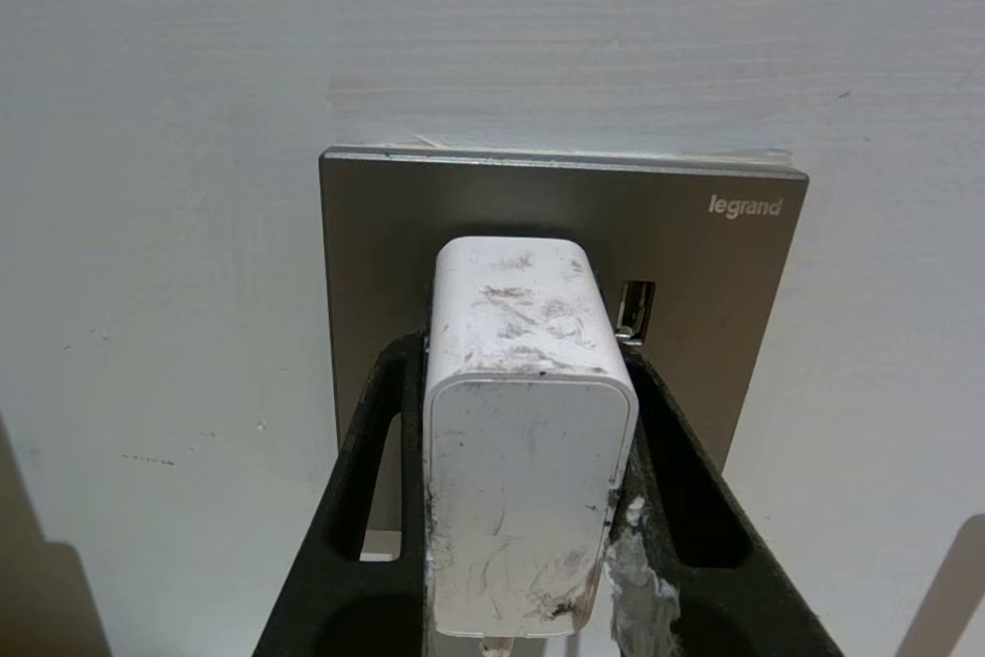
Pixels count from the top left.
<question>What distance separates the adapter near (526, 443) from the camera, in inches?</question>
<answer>3.8 in</answer>
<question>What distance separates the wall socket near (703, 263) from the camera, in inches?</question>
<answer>5.2 in</answer>
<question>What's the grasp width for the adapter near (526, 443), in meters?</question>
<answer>0.030 m</answer>
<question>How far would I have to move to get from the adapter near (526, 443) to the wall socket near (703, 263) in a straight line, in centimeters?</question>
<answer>6.1 cm</answer>
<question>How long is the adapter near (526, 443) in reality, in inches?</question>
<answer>2.8 in</answer>
